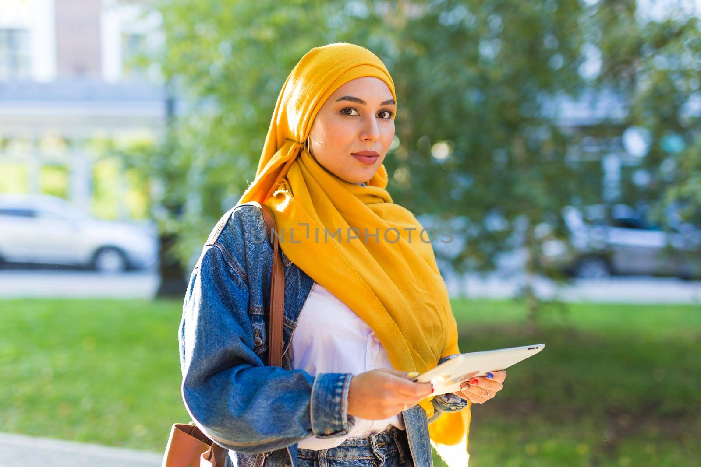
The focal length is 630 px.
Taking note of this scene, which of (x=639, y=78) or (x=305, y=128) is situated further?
(x=639, y=78)

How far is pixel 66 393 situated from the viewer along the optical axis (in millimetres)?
6043

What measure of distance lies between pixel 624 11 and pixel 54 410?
591cm

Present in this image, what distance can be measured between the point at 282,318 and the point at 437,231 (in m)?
3.52

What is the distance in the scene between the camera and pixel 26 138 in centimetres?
1819

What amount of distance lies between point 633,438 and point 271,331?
4.54 meters

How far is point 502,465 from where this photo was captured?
4.49 meters

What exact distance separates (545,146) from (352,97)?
177 inches

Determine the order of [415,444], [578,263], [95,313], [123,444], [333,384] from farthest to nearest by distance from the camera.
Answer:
[578,263] → [95,313] → [123,444] → [415,444] → [333,384]

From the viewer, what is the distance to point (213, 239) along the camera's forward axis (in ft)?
4.94

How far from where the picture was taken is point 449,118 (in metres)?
5.12

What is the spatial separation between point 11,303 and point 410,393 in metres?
10.9

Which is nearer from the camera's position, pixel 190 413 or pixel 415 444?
pixel 190 413

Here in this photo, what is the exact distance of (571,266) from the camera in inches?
538

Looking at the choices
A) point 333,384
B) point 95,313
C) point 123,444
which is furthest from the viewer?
point 95,313

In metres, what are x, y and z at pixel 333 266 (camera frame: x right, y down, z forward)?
(-0.04, 0.08, 1.58)

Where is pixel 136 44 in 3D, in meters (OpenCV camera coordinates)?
(-2.27, -2.00, 6.67)

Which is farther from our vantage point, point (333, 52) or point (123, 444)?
point (123, 444)

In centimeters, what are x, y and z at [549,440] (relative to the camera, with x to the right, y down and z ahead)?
(157, 164, 499)

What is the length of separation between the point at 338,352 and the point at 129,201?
54.4 ft

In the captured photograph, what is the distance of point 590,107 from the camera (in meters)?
5.71

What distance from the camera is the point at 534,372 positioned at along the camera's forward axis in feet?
22.1

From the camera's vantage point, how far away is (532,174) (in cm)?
520
